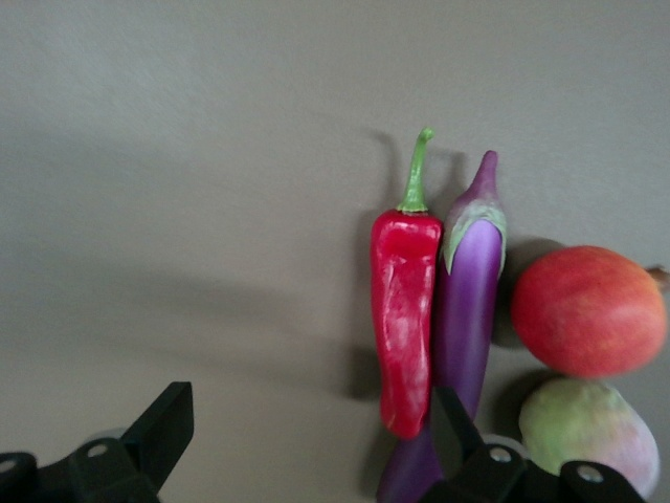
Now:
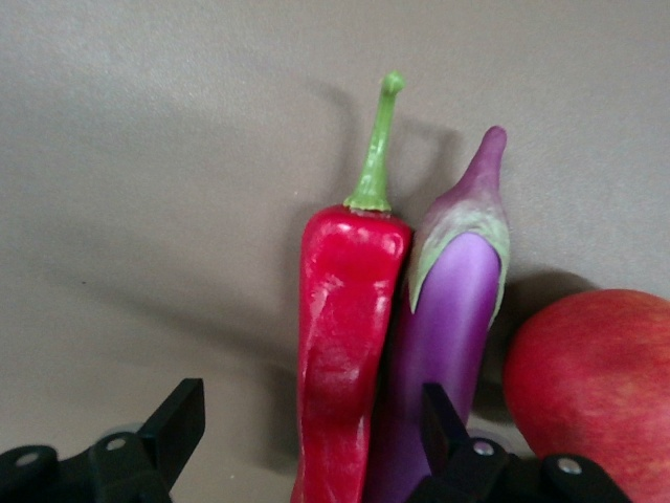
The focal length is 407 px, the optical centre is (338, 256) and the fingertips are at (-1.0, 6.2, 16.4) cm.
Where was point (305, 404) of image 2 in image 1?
[384, 342]
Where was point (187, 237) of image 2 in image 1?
[287, 241]
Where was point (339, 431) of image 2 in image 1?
[410, 356]
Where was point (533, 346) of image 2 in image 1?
[527, 287]
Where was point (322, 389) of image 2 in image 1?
[396, 330]
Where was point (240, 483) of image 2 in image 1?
[335, 411]
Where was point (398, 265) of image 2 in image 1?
[437, 245]
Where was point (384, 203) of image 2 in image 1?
[424, 206]
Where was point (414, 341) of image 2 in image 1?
[452, 292]
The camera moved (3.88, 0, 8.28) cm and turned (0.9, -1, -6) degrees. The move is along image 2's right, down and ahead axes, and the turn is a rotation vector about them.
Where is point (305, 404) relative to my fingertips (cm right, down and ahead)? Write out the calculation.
Same point in image 1: (384, 342)
Lens distortion: small
Corrected for the turn = (384, 342) rotated by (-0.9, 1, 6) degrees = (382, 354)
Disparity in x = 382 - 305 = 77 px
Pixels from centre = 382 - 338 = 44 px
Depth = (focal length * move right - pixels from centre * move ahead) / disparity = (407 * 3.88 - 44 * 8.28) / 77 = (1579.16 - 364.32) / 77 = 1214.84 / 77 = 15.8 cm
Right of the camera = (x - centre x) * depth / focal length = (305 - 338) * 15.8 / 407 = -1.3 cm
Down from the camera = (y - centre y) * depth / focal length = (404 - 256) * 15.8 / 407 = 5.7 cm
From the fingertips = (right, down, depth) - fingertips = (-1.3, 5.7, 15.8) - (-1.0, 6.2, 16.4) = (-0.3, -0.5, -0.6) cm
Is that point where the fingertips would close? yes
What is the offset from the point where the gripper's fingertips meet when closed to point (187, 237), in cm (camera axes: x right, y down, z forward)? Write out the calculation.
Same point in image 1: (287, 241)
Lens distortion: small
Corrected for the turn = (287, 241) rotated by (-0.9, 1, 6) degrees = (296, 243)
Disparity in x = 296 - 187 = 109 px
Pixels from centre = 296 - 338 = -42 px
Depth = (focal length * move right - pixels from centre * move ahead) / disparity = (407 * 3.88 - (-42) * 8.28) / 109 = (1579.16 - (-347.76)) / 109 = 1926.92 / 109 = 17.7 cm
Right of the camera = (x - centre x) * depth / focal length = (187 - 338) * 17.7 / 407 = -6.6 cm
Down from the camera = (y - centre y) * depth / focal length = (237 - 256) * 17.7 / 407 = -0.8 cm
From the fingertips = (right, down, depth) - fingertips = (-6.6, -0.8, 17.7) - (-1.0, 6.2, 16.4) = (-5.6, -7.0, 1.3) cm
Is that point where the fingertips would close? no
